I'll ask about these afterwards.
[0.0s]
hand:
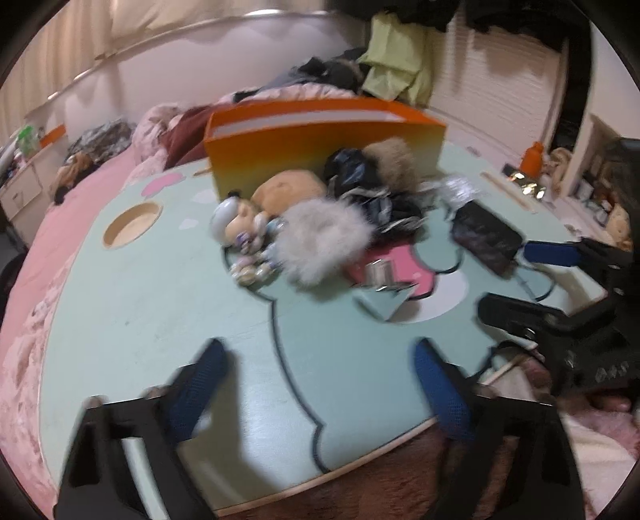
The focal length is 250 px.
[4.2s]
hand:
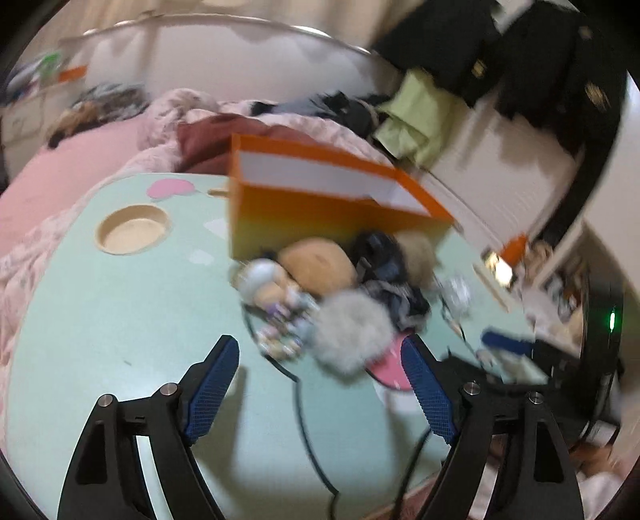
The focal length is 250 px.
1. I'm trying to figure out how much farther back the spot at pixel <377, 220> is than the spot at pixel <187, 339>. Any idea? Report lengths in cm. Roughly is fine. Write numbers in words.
eight centimetres
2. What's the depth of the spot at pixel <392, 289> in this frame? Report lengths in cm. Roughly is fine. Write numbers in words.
eighteen centimetres
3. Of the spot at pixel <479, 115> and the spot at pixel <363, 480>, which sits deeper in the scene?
the spot at pixel <479, 115>
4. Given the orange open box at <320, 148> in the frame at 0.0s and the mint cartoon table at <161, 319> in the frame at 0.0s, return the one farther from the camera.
the orange open box
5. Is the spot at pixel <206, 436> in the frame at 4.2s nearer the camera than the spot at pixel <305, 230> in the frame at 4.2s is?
yes
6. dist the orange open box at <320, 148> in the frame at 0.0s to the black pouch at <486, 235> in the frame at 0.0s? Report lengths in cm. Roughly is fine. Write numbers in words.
fourteen centimetres
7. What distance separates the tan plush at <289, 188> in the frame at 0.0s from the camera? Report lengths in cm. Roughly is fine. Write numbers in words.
sixteen centimetres
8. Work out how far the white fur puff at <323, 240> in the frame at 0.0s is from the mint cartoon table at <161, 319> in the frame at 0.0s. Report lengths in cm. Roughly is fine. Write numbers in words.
eleven centimetres
